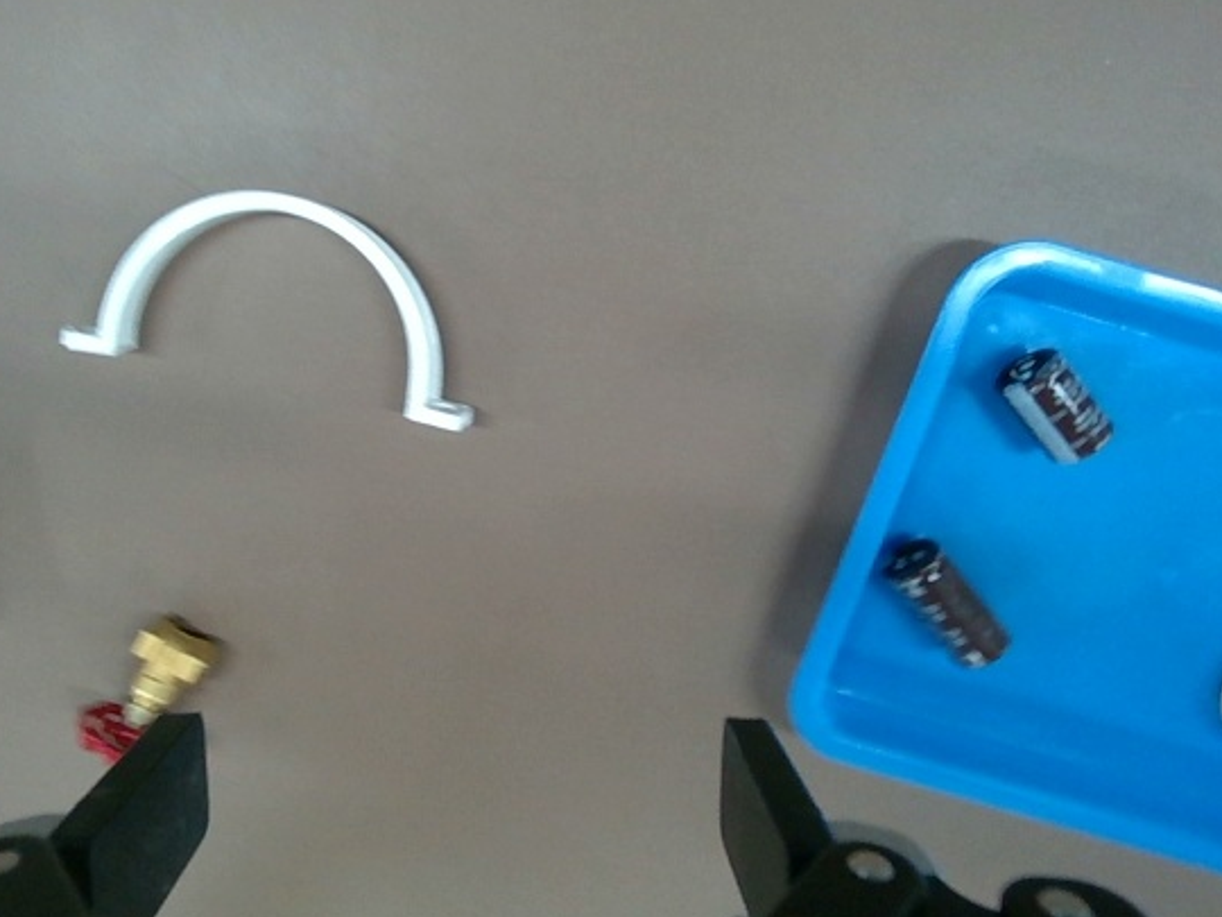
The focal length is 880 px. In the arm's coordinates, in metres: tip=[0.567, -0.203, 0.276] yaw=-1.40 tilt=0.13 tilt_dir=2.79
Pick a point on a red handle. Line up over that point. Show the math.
Red handle: at (109, 730)
Spot straight below the gripper: (533, 445)
Offset right in the picture ≈ -0.228 m
Offset up in the picture ≈ -0.148 m
Picture right, in the arm's axes = (cos(yaw), sin(yaw)) = (cos(-1.40), sin(-1.40)) = (0.170, -0.985)
Picture up, in the arm's axes = (-sin(yaw), cos(yaw)) = (0.985, 0.170)
Move = offset right * picture right + offset up * picture up = -0.228 * (0.170, -0.985) + (-0.148) * (0.985, 0.170) = (-0.185, 0.199) m
New position = tip + move = (0.567, -0.203) + (-0.185, 0.199) = (0.382, -0.004) m
Length of the move = sqrt((-0.185)^2 + 0.199^2) = 0.272 m
Already lined up (within 0.02 m)? 0.272 >= 0.02, so no
